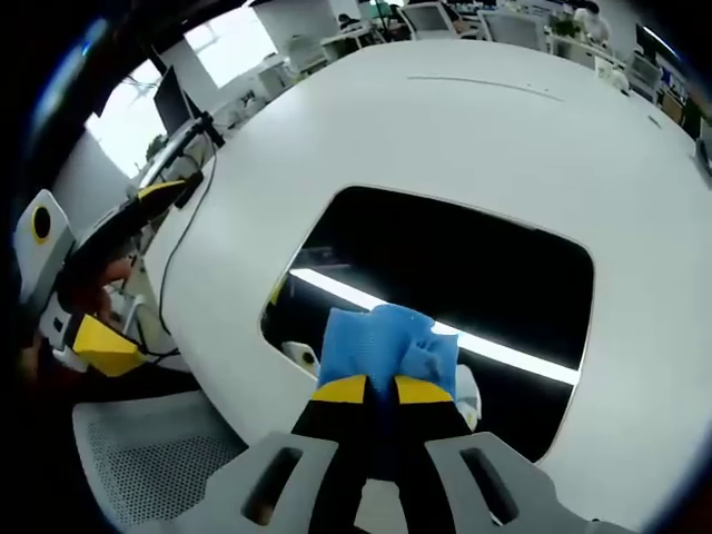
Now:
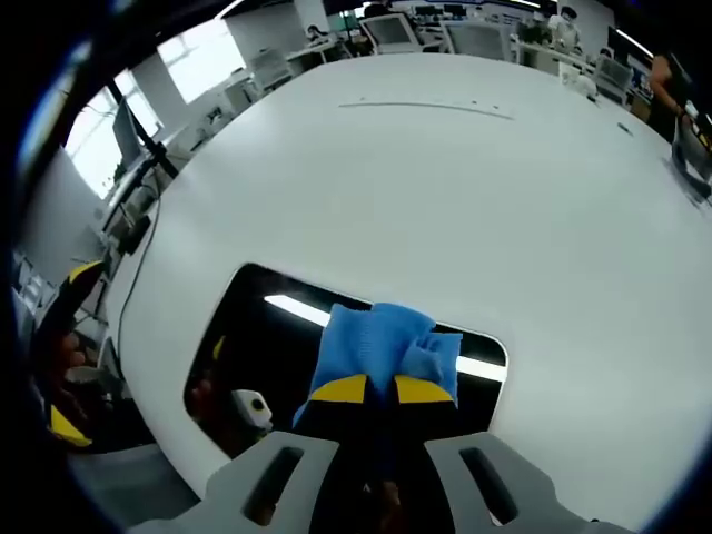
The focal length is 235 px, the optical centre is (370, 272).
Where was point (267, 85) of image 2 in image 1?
[303, 68]
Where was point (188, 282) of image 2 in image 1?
[262, 212]
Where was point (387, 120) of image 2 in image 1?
[449, 90]
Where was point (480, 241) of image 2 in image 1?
[545, 177]
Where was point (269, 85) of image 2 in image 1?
[305, 68]
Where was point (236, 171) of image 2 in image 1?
[304, 126]
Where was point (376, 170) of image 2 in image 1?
[452, 123]
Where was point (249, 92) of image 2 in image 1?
[284, 76]
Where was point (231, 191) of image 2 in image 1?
[304, 140]
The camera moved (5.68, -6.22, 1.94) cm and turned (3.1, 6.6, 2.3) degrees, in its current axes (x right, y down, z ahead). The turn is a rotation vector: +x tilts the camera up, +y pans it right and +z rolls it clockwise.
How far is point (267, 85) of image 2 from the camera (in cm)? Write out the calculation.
Match in image 1: (303, 68)
Lens distortion: too large to triangulate
Estimated depth ≈ 216.7 cm
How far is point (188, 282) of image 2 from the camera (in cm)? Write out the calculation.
Match in image 1: (262, 212)
Lens distortion: too large to triangulate
Estimated depth ≈ 21.4 cm
